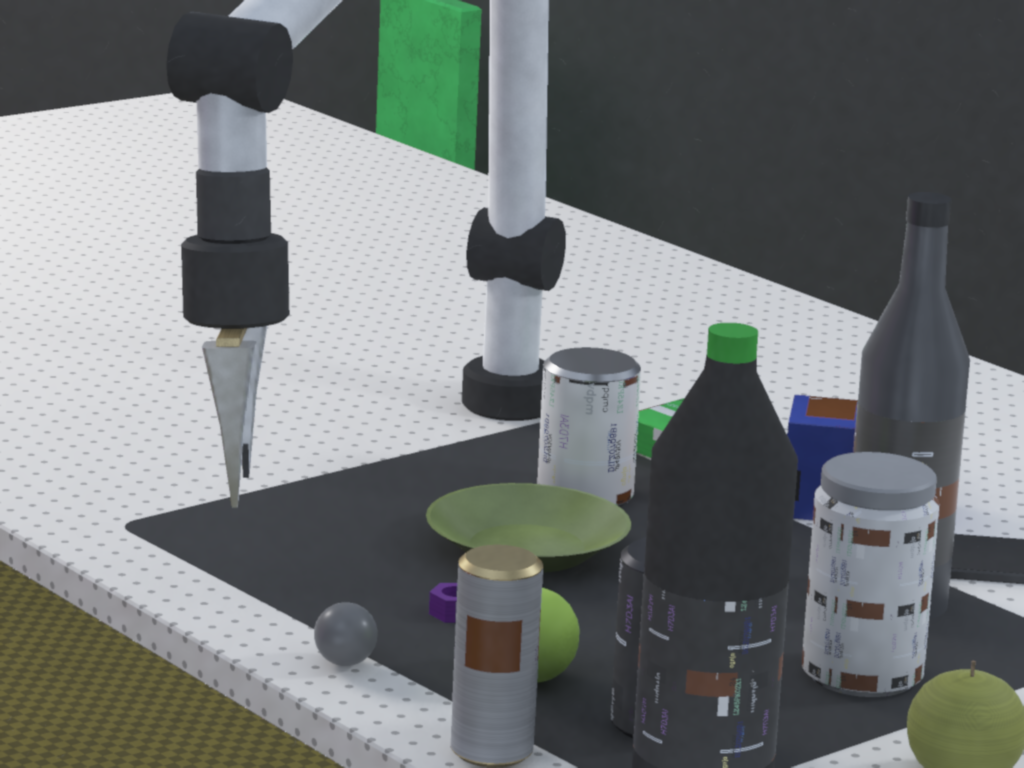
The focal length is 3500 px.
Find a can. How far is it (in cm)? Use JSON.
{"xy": [496, 655], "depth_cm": 218.5}
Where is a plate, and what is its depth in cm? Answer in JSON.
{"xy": [530, 521], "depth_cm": 261.6}
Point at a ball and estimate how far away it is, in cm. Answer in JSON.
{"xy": [345, 634], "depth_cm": 233.1}
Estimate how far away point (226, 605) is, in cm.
244.9
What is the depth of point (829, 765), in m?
2.24
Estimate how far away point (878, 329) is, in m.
2.44
